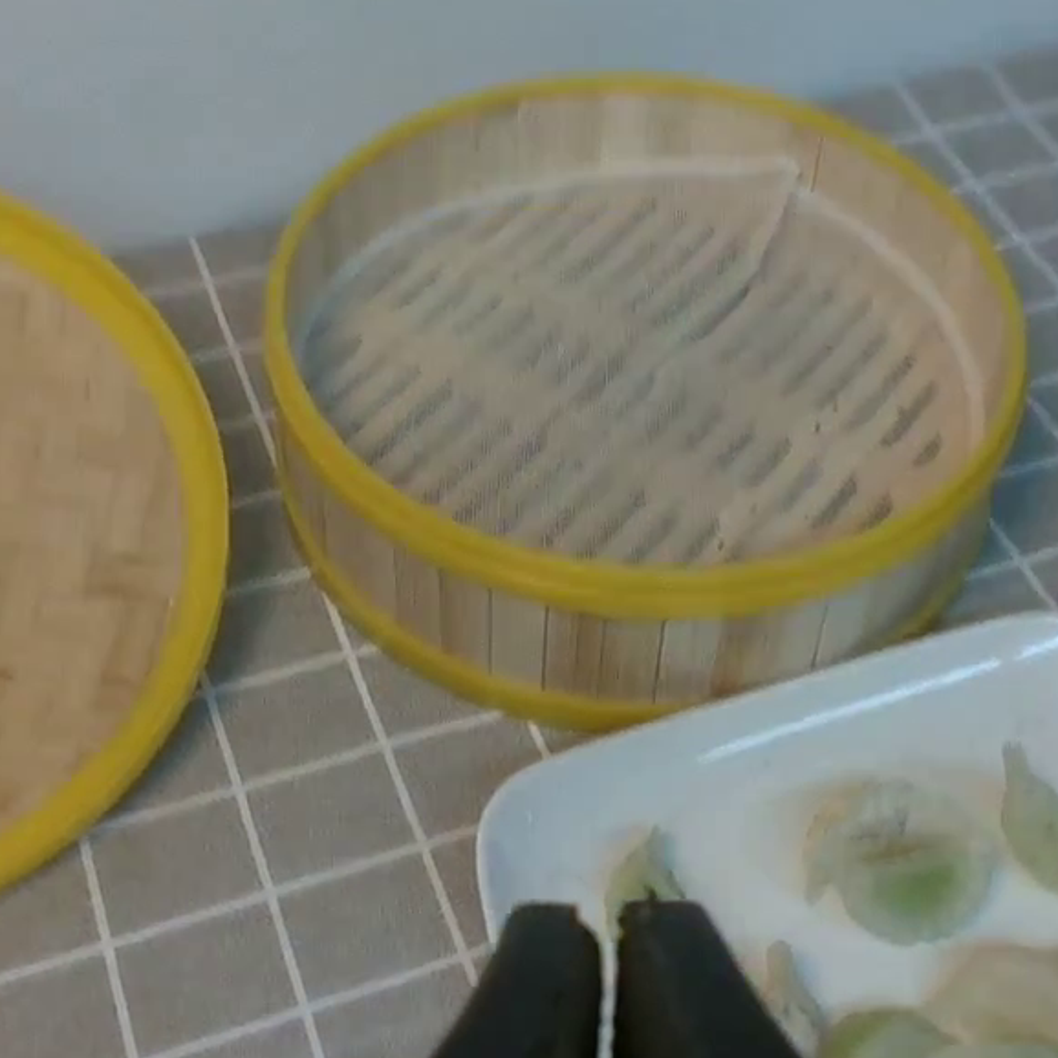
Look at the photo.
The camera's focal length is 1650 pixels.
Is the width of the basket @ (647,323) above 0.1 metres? Yes.
